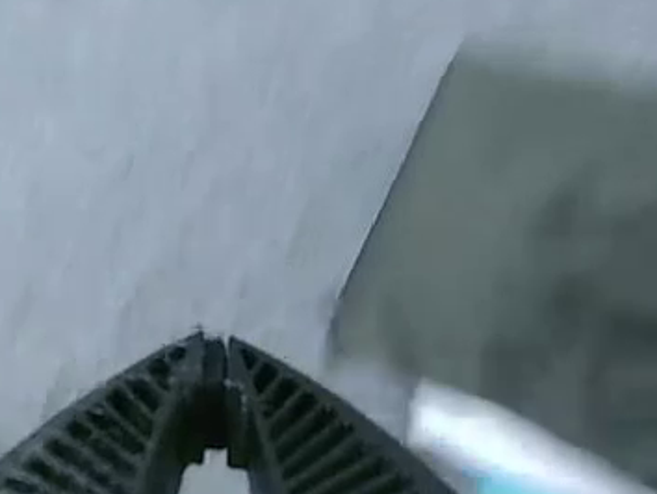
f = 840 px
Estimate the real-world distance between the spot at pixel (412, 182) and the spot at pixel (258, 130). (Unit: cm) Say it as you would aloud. Eight centimetres
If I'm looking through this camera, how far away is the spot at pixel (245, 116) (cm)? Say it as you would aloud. Thirty-nine centimetres
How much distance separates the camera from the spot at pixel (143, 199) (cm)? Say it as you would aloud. Thirty-eight centimetres
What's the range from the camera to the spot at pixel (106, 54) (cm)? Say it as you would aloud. Forty centimetres
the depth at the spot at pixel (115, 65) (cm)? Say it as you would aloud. Forty centimetres
